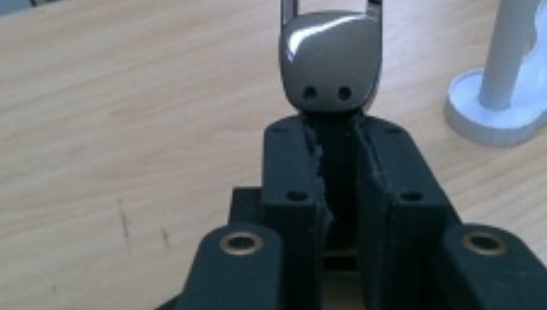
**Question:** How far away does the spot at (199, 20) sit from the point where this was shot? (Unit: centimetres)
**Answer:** 44.7 cm

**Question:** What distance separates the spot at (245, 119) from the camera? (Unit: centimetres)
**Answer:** 35.9 cm

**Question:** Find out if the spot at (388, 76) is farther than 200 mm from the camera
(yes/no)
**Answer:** yes

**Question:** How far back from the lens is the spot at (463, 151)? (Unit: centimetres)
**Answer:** 32.5 cm

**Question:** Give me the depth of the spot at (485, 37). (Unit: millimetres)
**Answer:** 399 mm

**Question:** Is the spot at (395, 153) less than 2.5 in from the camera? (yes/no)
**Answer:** no

